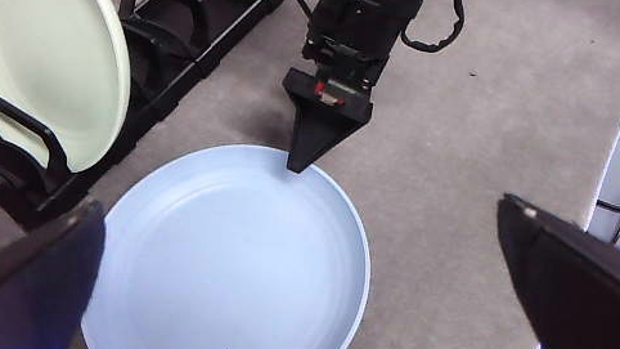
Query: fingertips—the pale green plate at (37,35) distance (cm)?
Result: 40.7 cm.
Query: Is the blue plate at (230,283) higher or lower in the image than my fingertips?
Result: Lower.
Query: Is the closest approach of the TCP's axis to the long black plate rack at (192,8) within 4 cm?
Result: No.
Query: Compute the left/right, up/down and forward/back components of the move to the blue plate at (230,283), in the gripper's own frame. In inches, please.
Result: 2.1 in left / 7.9 in down / 9.2 in forward.
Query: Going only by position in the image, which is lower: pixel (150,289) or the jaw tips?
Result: Pixel (150,289).
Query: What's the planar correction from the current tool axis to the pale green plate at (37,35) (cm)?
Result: 21.3 cm left / 4.5 cm down.
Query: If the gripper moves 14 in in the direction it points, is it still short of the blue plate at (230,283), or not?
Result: No.
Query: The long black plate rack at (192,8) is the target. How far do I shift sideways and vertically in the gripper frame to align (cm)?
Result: 10.0 cm left / 3.6 cm down.
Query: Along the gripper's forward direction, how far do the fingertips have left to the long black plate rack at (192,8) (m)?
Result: 0.406 m.
